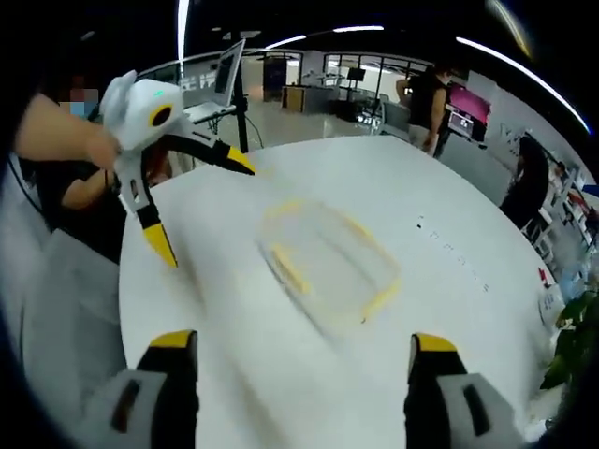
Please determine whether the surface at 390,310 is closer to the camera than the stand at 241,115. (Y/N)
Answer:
Y.
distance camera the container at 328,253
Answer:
About 31.0 centimetres.
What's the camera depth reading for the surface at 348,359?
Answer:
About 20.1 centimetres.
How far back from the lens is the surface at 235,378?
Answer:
About 17.8 centimetres.
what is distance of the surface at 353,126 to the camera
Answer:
About 335.7 centimetres.
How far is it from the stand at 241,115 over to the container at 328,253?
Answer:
About 69.8 centimetres.
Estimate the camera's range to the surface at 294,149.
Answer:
About 59.8 centimetres.
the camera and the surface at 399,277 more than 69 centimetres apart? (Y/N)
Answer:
N.
